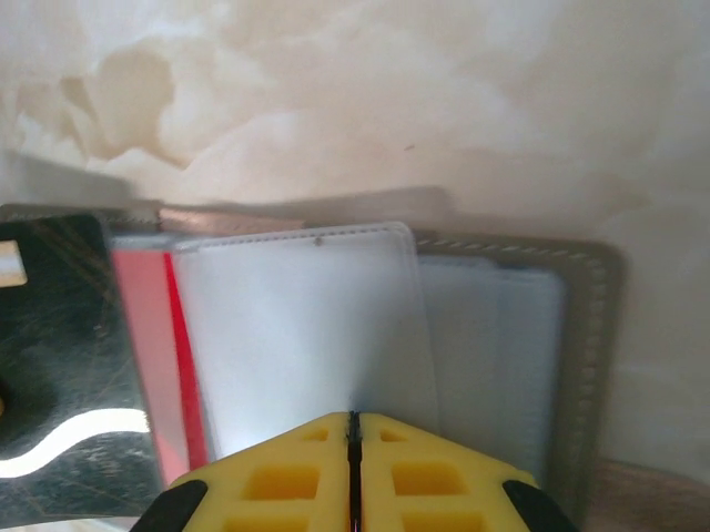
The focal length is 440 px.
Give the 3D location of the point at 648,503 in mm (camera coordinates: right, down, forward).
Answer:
(53, 42, 78)

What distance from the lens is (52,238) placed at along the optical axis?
0.11m

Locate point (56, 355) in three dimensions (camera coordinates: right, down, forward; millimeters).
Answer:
(-79, 22, 114)

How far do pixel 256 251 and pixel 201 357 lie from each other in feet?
0.11

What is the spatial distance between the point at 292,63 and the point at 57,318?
87 mm

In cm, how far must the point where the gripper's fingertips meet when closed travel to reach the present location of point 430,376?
2.1

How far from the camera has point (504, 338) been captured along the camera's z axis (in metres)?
0.08

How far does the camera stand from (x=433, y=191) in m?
0.08

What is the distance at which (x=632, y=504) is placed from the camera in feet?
0.26

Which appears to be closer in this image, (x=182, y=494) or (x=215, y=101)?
(x=182, y=494)

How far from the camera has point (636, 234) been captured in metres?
0.07

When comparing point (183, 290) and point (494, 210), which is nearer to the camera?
point (494, 210)

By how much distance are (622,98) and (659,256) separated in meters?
0.03

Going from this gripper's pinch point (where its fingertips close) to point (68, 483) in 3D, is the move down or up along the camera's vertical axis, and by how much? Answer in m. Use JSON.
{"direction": "down", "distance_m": 0.026}

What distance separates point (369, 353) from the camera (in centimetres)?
9.0

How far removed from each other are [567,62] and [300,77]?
0.160ft

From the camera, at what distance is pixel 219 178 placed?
0.10 m

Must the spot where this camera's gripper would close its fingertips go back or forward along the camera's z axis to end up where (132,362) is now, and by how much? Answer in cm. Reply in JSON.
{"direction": "forward", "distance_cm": 1.8}

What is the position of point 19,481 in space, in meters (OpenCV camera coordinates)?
(-0.098, 0.062, 0.127)

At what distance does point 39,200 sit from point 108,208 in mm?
30

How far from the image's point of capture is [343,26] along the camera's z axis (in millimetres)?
81

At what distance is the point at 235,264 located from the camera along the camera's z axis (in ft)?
0.31

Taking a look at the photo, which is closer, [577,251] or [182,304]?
[577,251]

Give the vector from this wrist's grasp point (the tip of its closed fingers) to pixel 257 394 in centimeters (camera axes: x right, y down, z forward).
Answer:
(-2.3, -0.6, 0.9)

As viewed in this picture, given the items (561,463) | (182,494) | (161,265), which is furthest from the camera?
(161,265)

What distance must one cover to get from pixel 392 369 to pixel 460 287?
0.073 feet

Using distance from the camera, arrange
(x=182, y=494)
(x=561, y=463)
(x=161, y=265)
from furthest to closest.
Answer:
(x=161, y=265) → (x=561, y=463) → (x=182, y=494)
